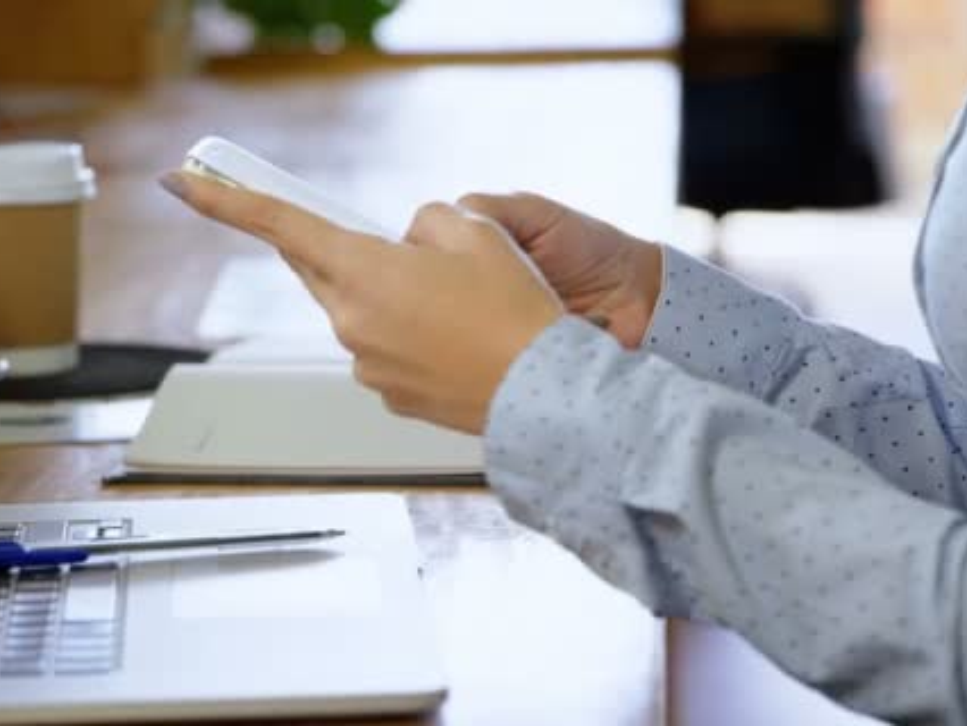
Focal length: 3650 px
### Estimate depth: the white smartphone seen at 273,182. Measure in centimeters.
That's 133.7 cm.

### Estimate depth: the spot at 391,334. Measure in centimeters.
That's 127.1 cm.

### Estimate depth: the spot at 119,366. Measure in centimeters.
That's 178.9 cm.

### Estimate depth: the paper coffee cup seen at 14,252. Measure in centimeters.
That's 172.7 cm.

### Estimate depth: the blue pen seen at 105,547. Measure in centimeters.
That's 137.9 cm.

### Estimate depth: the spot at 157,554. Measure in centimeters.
That's 139.0 cm.

